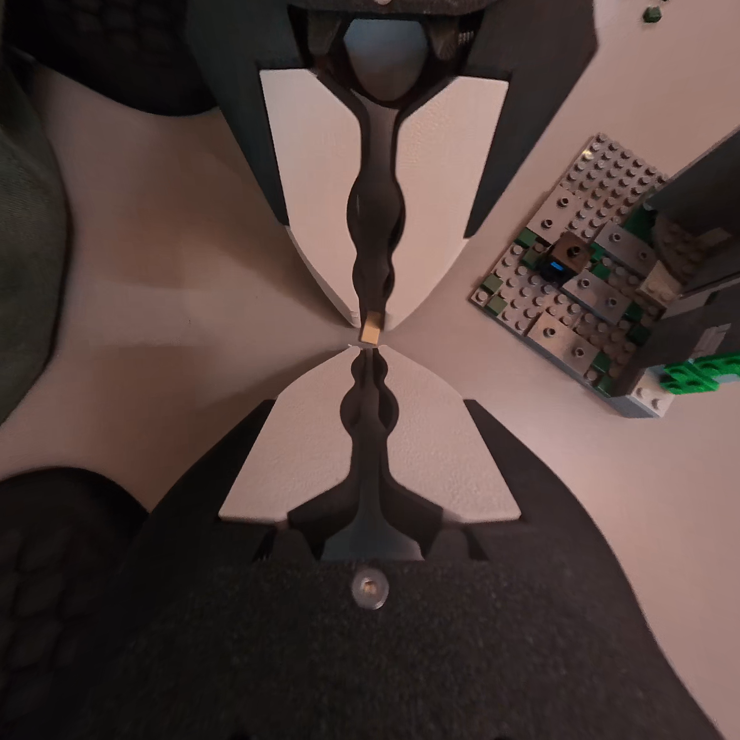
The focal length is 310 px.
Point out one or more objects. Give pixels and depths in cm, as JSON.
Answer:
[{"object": "lego build", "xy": [581, 280], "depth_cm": 15.5}]

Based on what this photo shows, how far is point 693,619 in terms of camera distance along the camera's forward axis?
0.137m

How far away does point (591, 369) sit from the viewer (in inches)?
5.97

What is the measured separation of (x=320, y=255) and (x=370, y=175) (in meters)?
0.085

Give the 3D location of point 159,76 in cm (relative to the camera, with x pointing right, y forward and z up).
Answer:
(-10.6, 15.6, 14.8)

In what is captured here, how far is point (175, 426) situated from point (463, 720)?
0.482ft

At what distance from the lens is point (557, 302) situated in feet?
0.514

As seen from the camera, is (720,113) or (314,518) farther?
(720,113)

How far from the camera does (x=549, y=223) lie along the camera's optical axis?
0.530 feet

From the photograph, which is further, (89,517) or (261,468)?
(89,517)

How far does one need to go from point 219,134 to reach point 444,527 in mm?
216

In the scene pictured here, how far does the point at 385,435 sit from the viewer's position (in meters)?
0.146

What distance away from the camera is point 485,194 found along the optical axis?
95 millimetres

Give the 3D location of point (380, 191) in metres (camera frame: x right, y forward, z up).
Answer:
(0.006, 0.168, 0.096)

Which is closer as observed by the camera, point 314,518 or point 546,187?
point 314,518

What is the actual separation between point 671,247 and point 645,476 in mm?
115

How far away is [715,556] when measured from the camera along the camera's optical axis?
0.142 m

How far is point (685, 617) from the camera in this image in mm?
137
